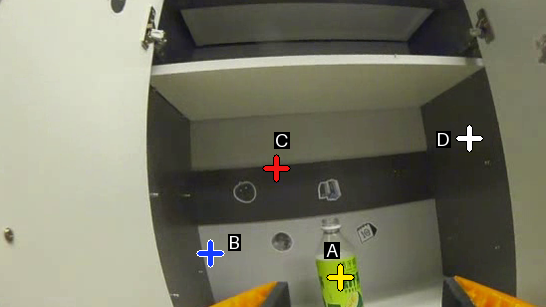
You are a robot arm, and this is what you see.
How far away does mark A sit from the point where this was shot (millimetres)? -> 427 millimeters
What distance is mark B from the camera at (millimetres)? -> 608 millimeters
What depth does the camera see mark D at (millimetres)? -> 461 millimeters
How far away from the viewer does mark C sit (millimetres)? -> 626 millimeters
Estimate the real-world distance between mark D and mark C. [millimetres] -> 367 millimeters
